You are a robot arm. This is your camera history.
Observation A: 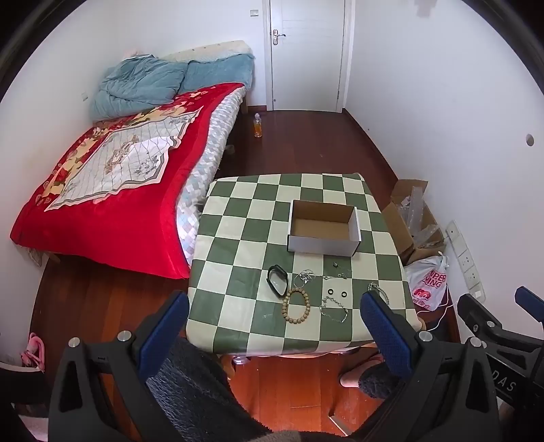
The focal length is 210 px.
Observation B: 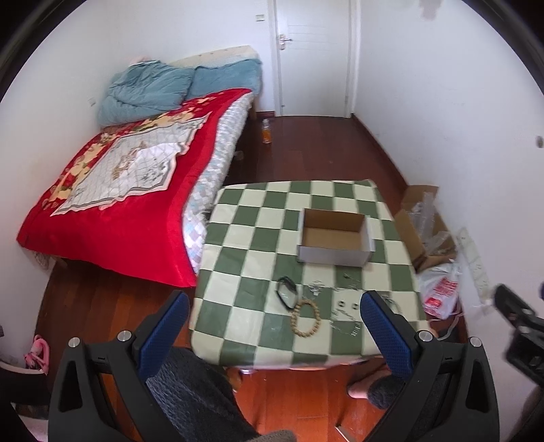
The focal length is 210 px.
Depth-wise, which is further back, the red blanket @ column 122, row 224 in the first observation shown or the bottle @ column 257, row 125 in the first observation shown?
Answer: The bottle.
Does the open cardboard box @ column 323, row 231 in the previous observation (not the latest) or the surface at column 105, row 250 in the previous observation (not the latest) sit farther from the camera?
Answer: The surface at column 105, row 250 in the previous observation (not the latest).
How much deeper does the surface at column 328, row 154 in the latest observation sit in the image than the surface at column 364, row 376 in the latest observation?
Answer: 102.3 cm.
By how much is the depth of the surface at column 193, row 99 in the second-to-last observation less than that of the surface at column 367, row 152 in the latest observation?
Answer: 32.5 cm.
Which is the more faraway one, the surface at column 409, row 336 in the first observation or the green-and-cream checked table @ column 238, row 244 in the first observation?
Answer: The green-and-cream checked table @ column 238, row 244 in the first observation.
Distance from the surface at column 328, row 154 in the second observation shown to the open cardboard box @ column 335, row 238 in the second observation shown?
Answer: 134.1 cm.
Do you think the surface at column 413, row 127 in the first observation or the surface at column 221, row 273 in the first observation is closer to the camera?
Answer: The surface at column 221, row 273 in the first observation.
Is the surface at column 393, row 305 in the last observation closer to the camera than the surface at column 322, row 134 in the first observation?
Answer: Yes.
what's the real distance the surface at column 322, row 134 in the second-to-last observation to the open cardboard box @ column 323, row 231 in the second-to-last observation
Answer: 163.3 cm.
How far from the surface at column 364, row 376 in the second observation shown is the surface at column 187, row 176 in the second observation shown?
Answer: 108.4 cm.
